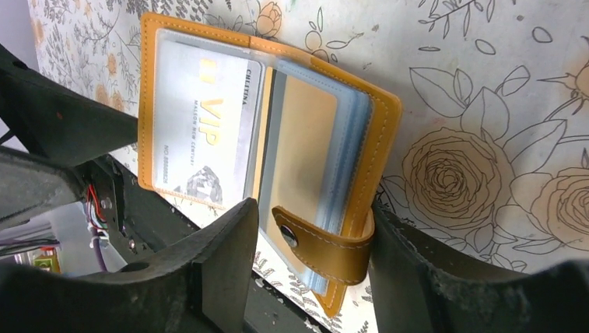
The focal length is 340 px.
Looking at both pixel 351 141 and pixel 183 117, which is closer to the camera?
pixel 351 141

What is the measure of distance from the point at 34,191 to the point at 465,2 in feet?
0.585

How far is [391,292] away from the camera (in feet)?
0.308

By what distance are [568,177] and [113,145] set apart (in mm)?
220

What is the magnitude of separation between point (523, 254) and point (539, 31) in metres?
0.072

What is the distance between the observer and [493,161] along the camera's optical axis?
0.364ft

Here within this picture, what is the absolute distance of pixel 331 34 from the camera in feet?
0.480

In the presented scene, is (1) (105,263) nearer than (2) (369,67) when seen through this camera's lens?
No

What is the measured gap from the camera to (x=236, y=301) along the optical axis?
0.110 metres

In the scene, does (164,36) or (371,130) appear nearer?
(371,130)

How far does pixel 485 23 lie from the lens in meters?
0.104

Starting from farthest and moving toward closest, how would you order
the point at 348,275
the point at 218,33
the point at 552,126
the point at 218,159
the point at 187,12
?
1. the point at 187,12
2. the point at 218,159
3. the point at 218,33
4. the point at 348,275
5. the point at 552,126

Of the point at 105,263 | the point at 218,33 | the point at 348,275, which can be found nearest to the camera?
the point at 348,275

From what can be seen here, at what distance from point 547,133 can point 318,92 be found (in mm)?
77

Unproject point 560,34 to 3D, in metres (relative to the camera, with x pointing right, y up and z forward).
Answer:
(0.077, 0.038, 0.092)

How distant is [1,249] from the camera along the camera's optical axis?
647 millimetres

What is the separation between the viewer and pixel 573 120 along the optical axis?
0.094 meters

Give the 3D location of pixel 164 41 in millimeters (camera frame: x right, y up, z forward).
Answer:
(-66, 64, 173)

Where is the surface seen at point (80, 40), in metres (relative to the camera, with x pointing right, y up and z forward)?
(-0.230, 0.136, 0.369)

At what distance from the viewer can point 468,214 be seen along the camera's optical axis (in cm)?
12.1

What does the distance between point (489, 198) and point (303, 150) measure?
0.072 meters

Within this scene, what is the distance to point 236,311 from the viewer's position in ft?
0.361

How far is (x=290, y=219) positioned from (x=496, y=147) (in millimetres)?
80
